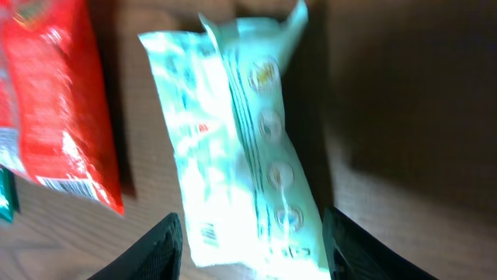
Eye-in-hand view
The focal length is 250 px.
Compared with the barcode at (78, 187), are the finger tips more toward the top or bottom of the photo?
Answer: bottom
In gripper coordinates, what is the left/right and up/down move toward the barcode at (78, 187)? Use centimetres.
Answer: 10.9 cm to the left, 2.5 cm down
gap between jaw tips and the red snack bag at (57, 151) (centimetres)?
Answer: 13.5 cm
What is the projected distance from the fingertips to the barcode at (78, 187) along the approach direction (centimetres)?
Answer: 6.2 cm
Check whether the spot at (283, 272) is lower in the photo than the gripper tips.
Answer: yes
